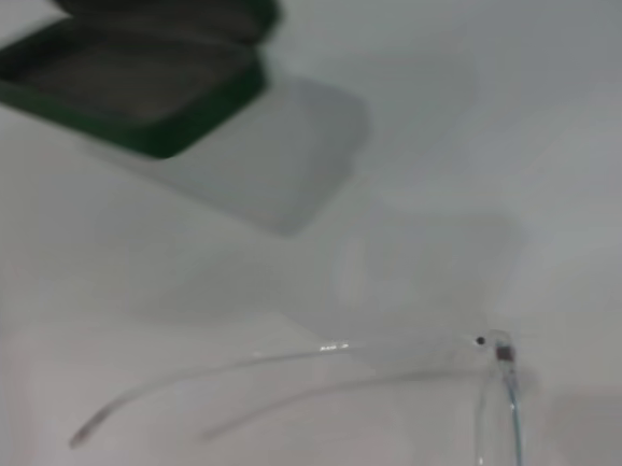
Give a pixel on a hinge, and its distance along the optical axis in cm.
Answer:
(496, 344), 33.2 cm

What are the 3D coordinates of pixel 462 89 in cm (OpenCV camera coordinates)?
(9.9, -9.3, 42.4)

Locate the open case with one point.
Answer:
(131, 70)

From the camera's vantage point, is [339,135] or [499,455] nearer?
[499,455]

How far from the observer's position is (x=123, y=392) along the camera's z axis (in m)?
0.34

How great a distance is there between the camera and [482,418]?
0.31 m

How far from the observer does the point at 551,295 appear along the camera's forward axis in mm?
345

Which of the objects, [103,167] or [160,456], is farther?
[103,167]

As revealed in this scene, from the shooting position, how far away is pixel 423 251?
14.33 inches

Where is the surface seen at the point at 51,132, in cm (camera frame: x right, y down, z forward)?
(-17.1, -6.6, 43.5)

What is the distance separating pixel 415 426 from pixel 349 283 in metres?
0.08

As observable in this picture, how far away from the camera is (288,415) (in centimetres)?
32.3

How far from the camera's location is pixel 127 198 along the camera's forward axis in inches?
15.86

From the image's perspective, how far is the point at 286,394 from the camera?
1.079 ft

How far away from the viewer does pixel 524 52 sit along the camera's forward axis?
0.44m

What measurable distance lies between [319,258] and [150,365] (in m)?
0.11

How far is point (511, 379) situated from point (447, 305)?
49 mm

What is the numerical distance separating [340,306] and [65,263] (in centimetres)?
16.3
